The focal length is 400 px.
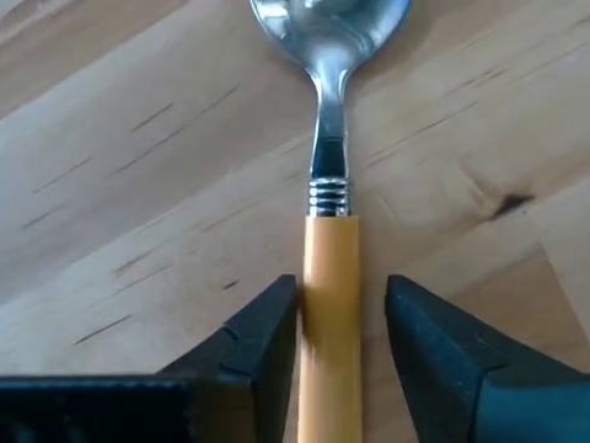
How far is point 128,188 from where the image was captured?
109 millimetres

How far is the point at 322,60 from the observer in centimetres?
9.7

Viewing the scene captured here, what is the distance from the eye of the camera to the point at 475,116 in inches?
3.95

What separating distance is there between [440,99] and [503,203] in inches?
1.25

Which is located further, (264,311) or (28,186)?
(28,186)

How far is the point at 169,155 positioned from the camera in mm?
107

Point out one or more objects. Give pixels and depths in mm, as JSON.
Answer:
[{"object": "spoon", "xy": [328, 185], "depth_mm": 100}]

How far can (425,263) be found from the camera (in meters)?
0.11

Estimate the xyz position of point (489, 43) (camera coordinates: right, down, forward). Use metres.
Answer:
(0.049, -0.045, 0.098)

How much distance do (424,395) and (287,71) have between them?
8.2 cm

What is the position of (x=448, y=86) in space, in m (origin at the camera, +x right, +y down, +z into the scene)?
(0.039, -0.034, 0.100)

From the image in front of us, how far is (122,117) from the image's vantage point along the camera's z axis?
107mm

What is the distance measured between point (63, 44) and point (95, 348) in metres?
0.08

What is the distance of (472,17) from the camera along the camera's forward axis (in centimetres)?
9.8

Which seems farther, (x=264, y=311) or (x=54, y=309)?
(x=54, y=309)

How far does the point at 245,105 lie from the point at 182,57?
0.067ft

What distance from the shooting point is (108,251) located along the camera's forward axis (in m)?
0.11
